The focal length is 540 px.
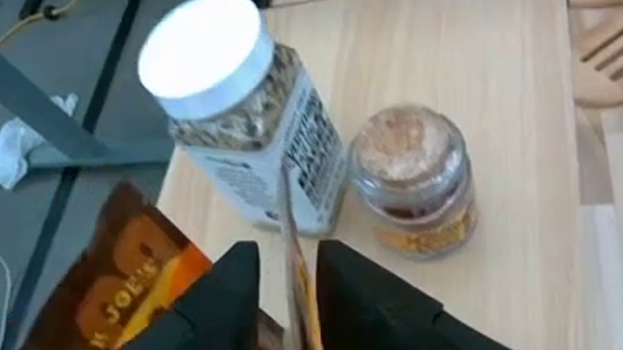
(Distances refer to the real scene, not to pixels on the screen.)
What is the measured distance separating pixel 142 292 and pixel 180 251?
0.017 meters

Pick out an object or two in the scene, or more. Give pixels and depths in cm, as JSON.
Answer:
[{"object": "small brown-capped jar", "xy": [412, 178], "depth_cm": 18.0}, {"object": "white-capped jar", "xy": [231, 87], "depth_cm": 15.9}]

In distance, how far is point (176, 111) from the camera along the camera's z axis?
165 mm

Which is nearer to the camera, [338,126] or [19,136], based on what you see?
[338,126]

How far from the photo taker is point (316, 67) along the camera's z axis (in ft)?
0.951

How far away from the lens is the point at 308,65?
0.960 ft

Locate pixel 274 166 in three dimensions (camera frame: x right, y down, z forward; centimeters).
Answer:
(-1.3, -0.3, 18.9)

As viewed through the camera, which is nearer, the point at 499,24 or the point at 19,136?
the point at 499,24

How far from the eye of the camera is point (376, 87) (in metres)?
0.270

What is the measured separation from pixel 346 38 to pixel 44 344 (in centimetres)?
22.5

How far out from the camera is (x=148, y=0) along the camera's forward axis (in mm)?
2192

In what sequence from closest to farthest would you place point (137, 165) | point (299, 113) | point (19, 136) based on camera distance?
point (299, 113) < point (137, 165) < point (19, 136)

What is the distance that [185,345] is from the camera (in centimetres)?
6.4

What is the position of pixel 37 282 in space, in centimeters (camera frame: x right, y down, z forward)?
(-82.9, 32.8, 152.2)

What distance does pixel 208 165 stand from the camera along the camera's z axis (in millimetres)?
193

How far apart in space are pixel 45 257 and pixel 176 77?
163.3cm

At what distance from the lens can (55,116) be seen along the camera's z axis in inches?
62.11

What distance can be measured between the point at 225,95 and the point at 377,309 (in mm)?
100
